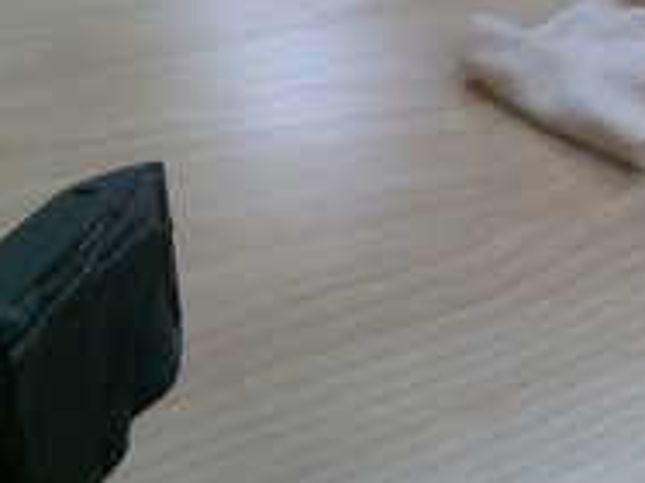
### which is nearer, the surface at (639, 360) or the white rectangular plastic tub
No white rectangular plastic tub visible.

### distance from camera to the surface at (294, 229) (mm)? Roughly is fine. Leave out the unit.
239

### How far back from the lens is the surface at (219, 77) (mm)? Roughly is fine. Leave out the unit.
293

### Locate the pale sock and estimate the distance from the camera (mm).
(612, 70), 263 millimetres

